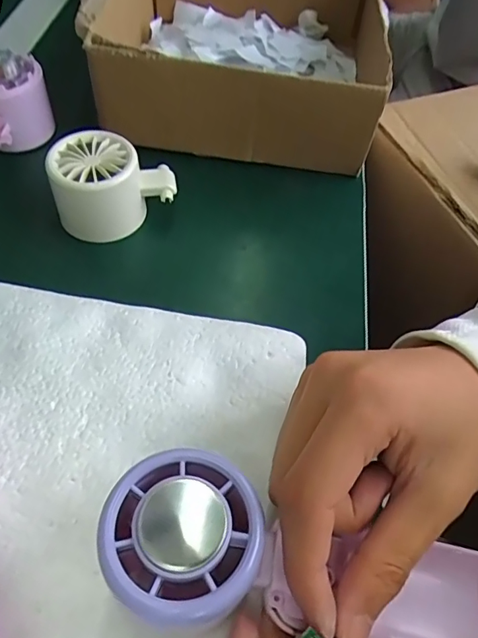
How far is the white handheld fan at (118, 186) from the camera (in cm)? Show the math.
Opposite edges: (50, 186), (176, 186)
True size ≈ 8.2 cm
Apparent size = 176 - 50 = 126 px
Focal length ≈ 490 px
Depth = focal length × true size / apparent size = 490 × 8.2 / 126 = 31.9 cm
